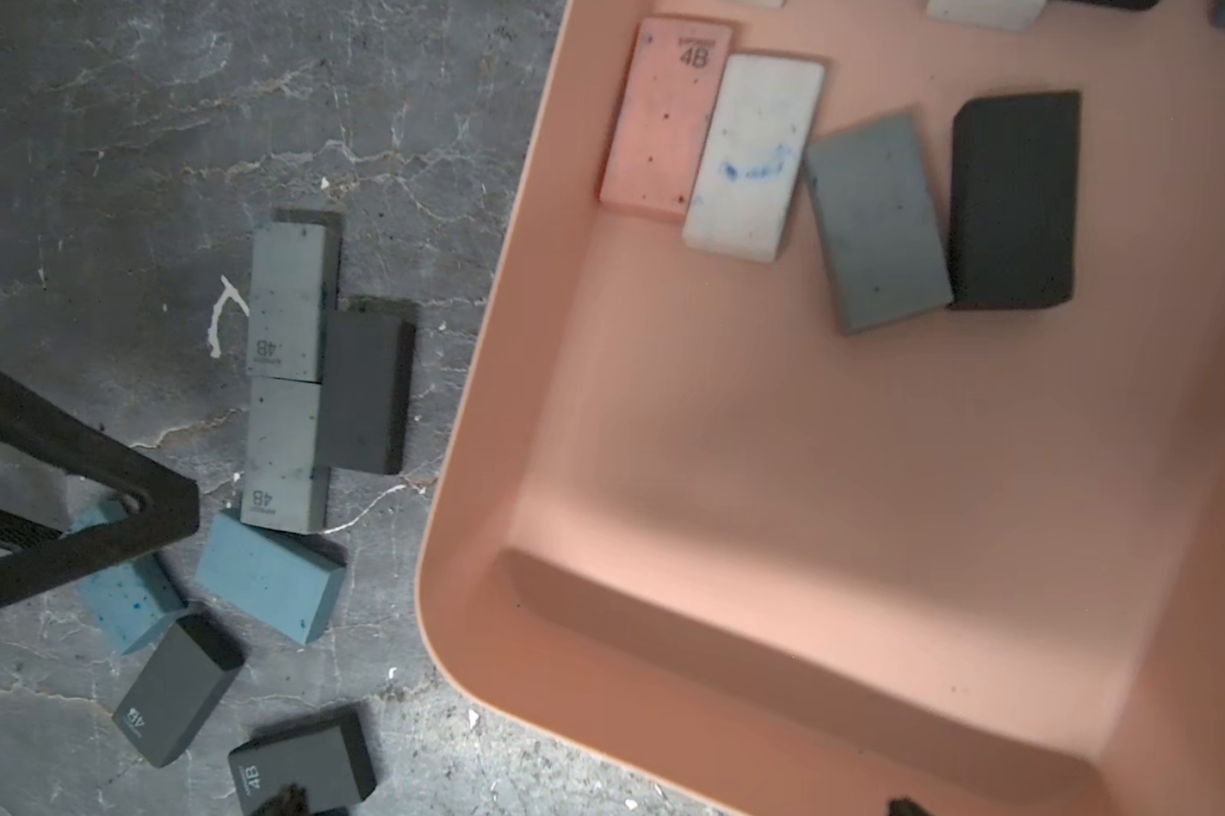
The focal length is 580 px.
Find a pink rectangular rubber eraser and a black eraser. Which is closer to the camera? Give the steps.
Pink rectangular rubber eraser: at (679, 54), depth ≈ 15.2 cm
Black eraser: at (318, 757), depth ≈ 18.6 cm
Comparison: 15.2 < 18.6
Closer: pink rectangular rubber eraser
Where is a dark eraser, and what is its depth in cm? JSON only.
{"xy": [1012, 226], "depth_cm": 13.9}
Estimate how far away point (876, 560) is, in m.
0.160
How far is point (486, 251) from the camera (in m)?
0.179
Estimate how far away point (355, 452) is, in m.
0.179
